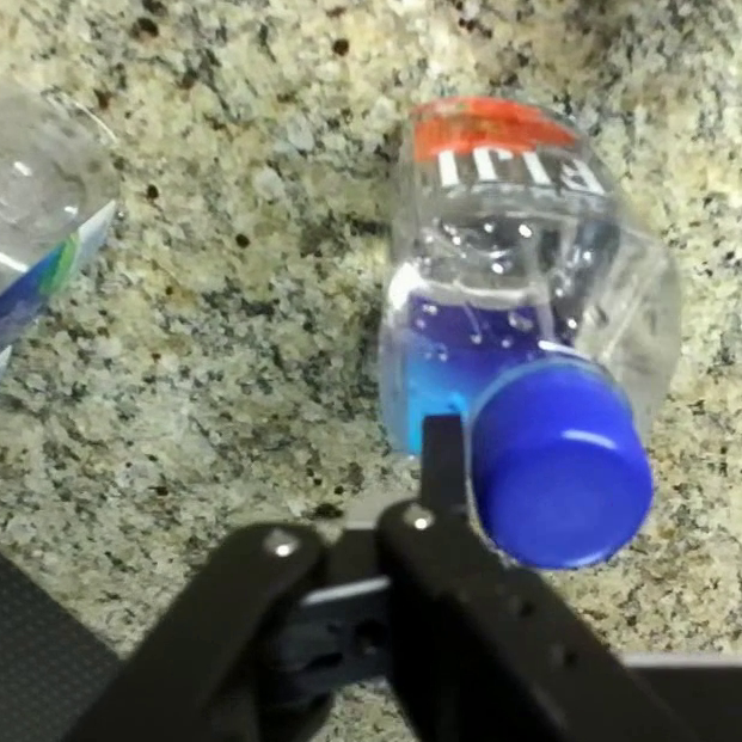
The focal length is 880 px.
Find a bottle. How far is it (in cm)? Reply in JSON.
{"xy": [532, 290], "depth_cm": 16.9}
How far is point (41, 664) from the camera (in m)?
1.576
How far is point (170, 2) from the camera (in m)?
0.270
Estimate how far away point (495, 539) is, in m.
0.146
